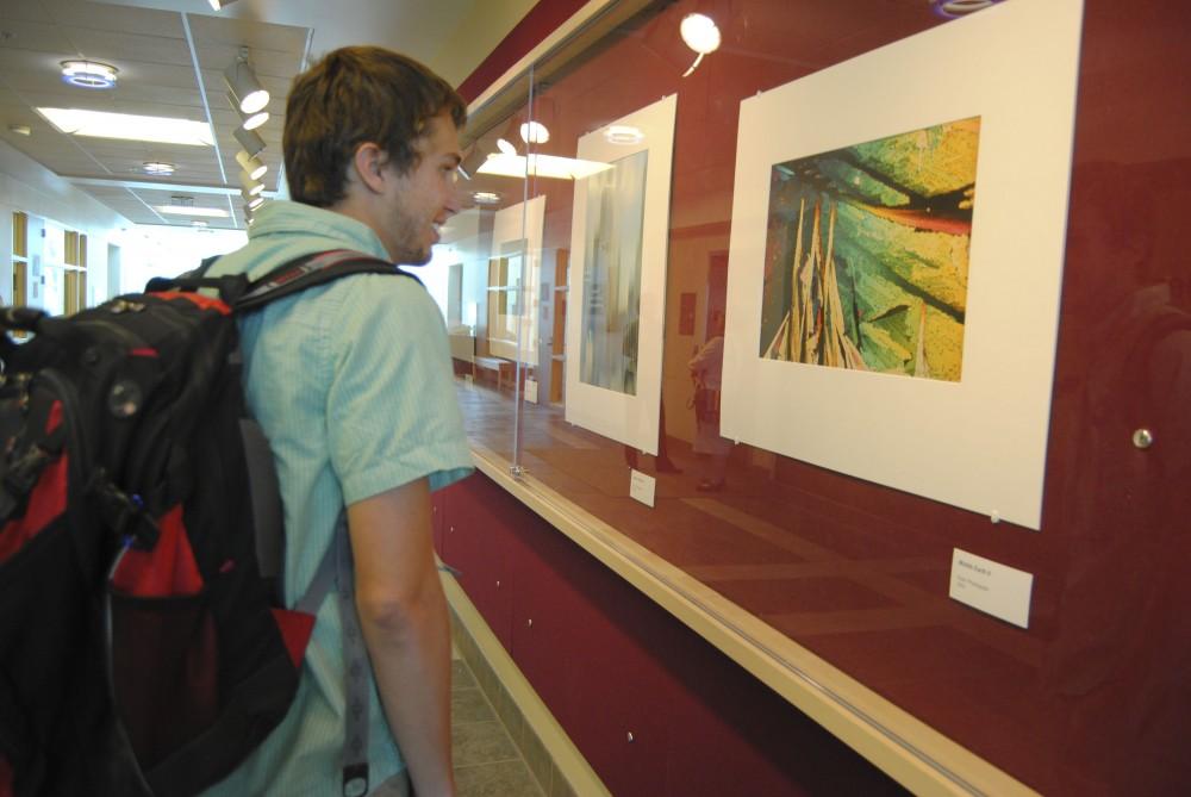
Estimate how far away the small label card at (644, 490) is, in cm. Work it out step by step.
Edges: (631, 470), (653, 507)
True size ≈ 13.1 cm
Size in pixels = √((653 − 631)² + (507 − 470)²) = 43 px
Focal length ≈ 840 px
Depth = focal length × true size ÷ size in pixels = 840 × 13.1 ÷ 43 = 255.9 cm
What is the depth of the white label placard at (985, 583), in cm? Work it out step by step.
Edges: (949, 574), (1031, 602)
True size ≈ 13.2 cm
Size in pixels = √((1031 − 949)² + (602 − 574)²) = 87 px
Depth = focal length × true size ÷ size in pixels = 840 × 13.2 ÷ 87 = 127.4 cm
